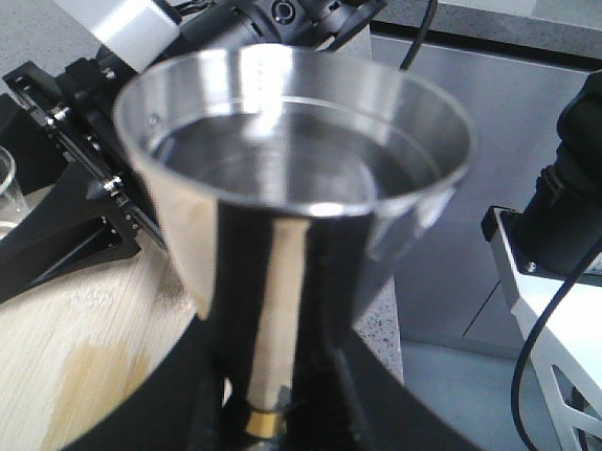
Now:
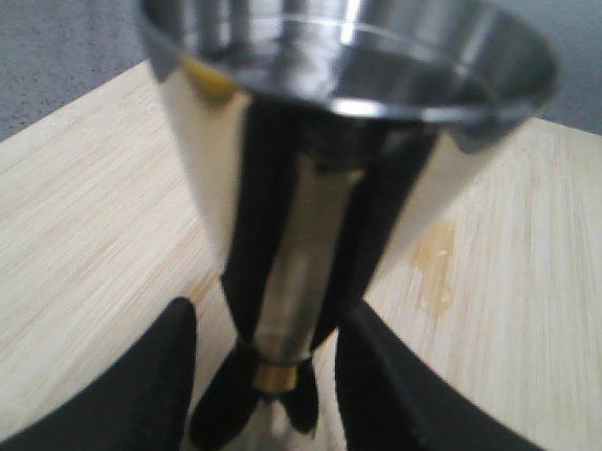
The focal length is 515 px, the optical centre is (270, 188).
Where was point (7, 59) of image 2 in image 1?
out of view
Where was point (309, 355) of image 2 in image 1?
on the gripper
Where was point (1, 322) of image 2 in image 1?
out of view
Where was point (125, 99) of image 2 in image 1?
out of view
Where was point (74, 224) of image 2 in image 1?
out of view
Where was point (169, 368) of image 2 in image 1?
on the gripper
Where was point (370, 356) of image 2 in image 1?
on the gripper
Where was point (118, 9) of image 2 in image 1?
out of view
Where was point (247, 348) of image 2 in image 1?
on the gripper
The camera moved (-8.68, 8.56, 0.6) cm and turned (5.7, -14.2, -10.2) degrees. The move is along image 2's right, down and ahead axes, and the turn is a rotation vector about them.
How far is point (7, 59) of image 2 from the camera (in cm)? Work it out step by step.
In image 1: out of view, so can't triangulate
Estimated depth ≈ 32.7 cm
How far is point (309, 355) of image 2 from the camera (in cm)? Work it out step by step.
In image 1: it moves with the camera, so can't triangulate
Estimated depth ≈ 10.6 cm
